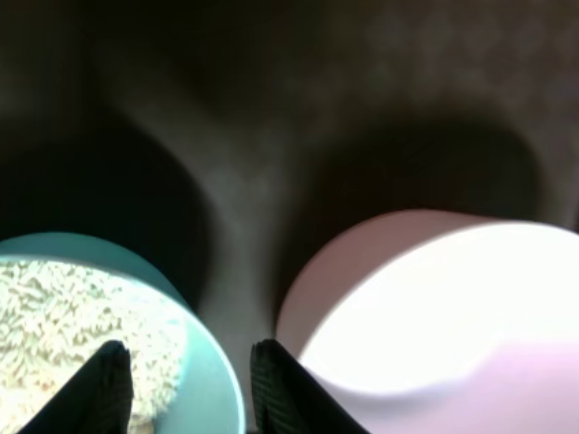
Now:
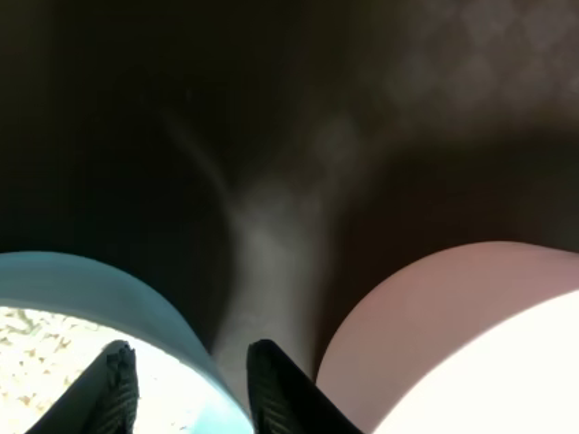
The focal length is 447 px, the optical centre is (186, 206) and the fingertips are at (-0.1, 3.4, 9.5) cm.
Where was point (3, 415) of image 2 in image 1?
[28, 367]
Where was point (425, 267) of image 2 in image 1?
[351, 234]
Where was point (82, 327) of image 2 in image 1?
[86, 294]
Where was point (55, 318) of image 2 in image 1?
[64, 287]
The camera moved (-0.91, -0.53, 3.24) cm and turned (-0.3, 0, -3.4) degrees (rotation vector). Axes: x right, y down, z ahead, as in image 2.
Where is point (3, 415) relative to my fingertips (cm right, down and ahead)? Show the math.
Match in image 1: (28, 367)
Lens distortion: small
Corrected for the turn = (28, 367) rotated by (0.3, 0, 3.4) degrees = (19, 355)
Shift in y = 355 - 415 = -60 px
Pixels from centre = 355 - 206 = 149 px
Depth = (focal length · move down - pixels from centre · move ahead) / shift = (447 · (-0.53) - 149 · 3.24) / (-60) = (-236.91 - 482.76) / (-60) = -719.67 / (-60) = 12.0 cm
Right of the camera = (x - centre x) · depth / focal length = (3 - 186) · 12.0 / 447 = -4.9 cm
Down from the camera = (y - centre y) · depth / focal length = (415 - 206) · 12.0 / 447 = 5.6 cm
From the fingertips = (right, down, depth) - fingertips = (-4.9, 5.6, 12.0) - (-0.1, 3.4, 9.5) = (-4.8, 2.2, 2.5) cm
Between the fingers? no
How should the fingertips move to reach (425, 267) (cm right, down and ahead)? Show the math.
Match in image 1: (351, 234)
Lens distortion: small
Corrected for the turn = (351, 234) rotated by (0.3, 0, 3.4) degrees = (349, 241)
Shift in x = 349 - 425 = -76 px
Pixels from centre = 349 - 186 = 163 px
Depth = (focal length · move right - pixels from centre · move ahead) / shift = (447 · (-0.91) - 163 · 3.24) / (-76) = (-406.77 - 528.12) / (-76) = -934.89 / (-76) = 12.3 cm
Right of the camera = (x - centre x) · depth / focal length = (425 - 186) · 12.3 / 447 = 6.6 cm
Down from the camera = (y - centre y) · depth / focal length = (267 - 206) · 12.3 / 447 = 1.7 cm
From the fingertips = (right, down, depth) - fingertips = (6.6, 1.7, 12.3) - (-0.1, 3.4, 9.5) = (6.7, -1.7, 2.8) cm
Between the fingers? no
